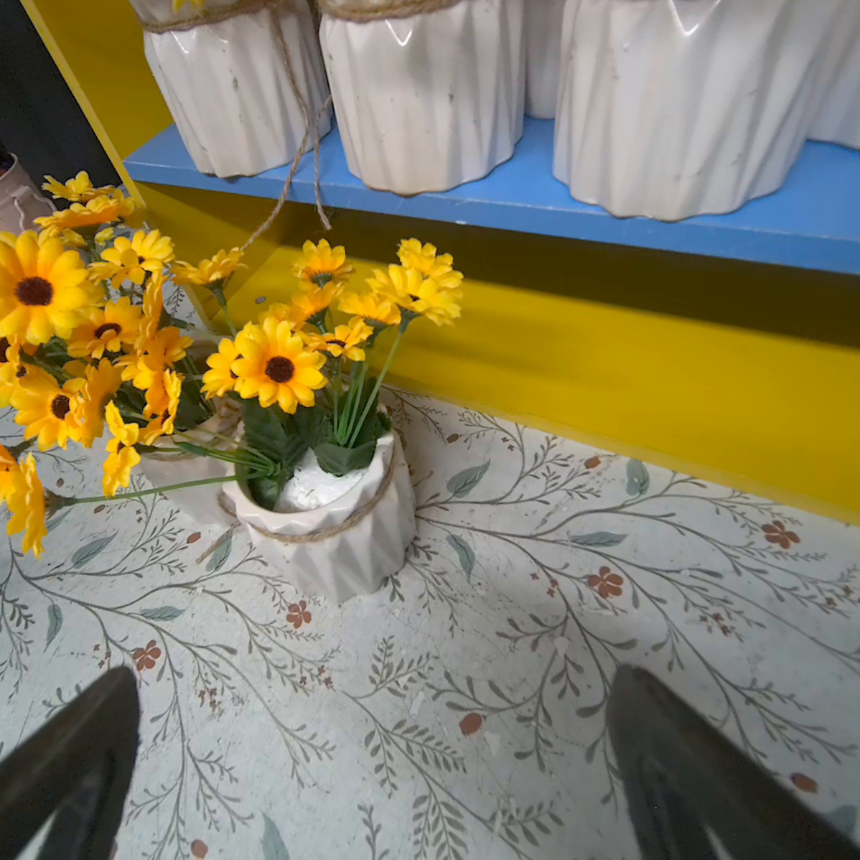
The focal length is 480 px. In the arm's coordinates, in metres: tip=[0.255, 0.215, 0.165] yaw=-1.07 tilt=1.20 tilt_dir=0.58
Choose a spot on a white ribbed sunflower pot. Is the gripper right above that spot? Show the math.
White ribbed sunflower pot: pixel (424, 75)
Going straight down, the gripper lands at: (448, 800)
Error right in the picture ≈ 0.022 m (measured parallel to the ground, though from here the point appears left of the landing spot)
Error up in the picture ≈ 0.199 m
Picture right, in the arm's axes = (cos(yaw), sin(yaw)) = (cos(-1.07), sin(-1.07)) = (0.480, -0.877)
Picture up, in the arm's axes = (-sin(yaw), cos(yaw)) = (0.877, 0.480)
Move = error right × picture right + error up × picture up = 0.022 × (0.480, -0.877) + 0.199 × (0.877, 0.480) = (0.185, 0.076) m
Goal = tip + move = (0.255, 0.215) + (0.185, 0.076) = (0.440, 0.291) m
Length of the move = √(0.185² + 0.076²) = 0.200 m
Lined up (within 0.02 m)? 0.200 ≥ 0.02, so no
